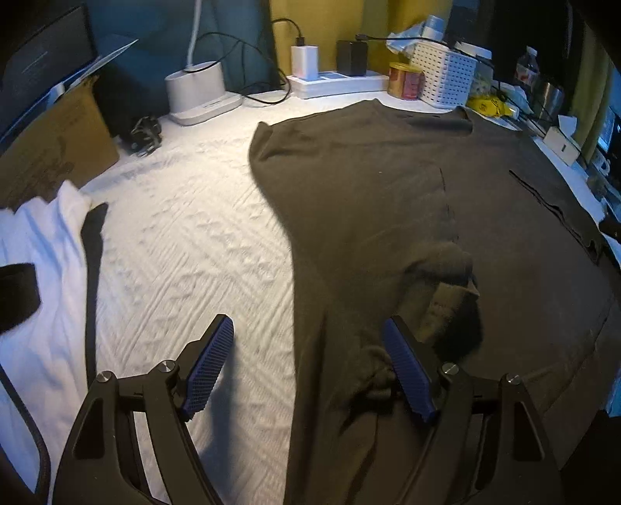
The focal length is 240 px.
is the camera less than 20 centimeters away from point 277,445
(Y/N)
Y

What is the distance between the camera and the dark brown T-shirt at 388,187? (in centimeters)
17.3 centimeters

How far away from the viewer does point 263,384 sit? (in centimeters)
10.3 centimeters

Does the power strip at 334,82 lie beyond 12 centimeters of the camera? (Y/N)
Y

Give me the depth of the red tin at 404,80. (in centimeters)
28.8 centimeters

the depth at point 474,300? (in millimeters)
102 millimeters

